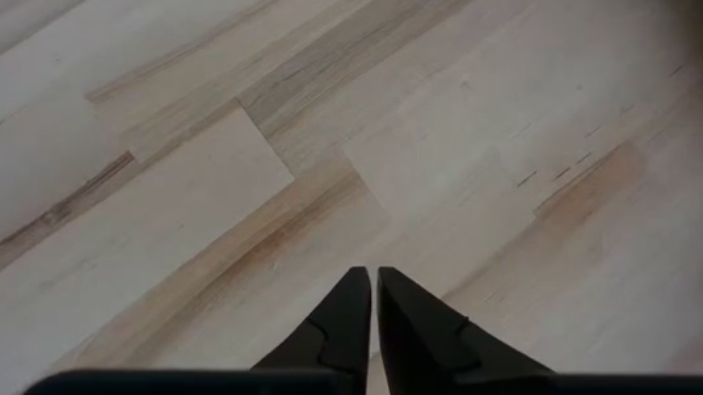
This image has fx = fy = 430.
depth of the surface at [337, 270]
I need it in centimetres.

approx. 20.6 cm

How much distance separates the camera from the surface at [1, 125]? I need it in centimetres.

approx. 17.1 cm

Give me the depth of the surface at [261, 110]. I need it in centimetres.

approx. 19.7 cm

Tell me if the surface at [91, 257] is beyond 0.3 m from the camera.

no

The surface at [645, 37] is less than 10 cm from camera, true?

no

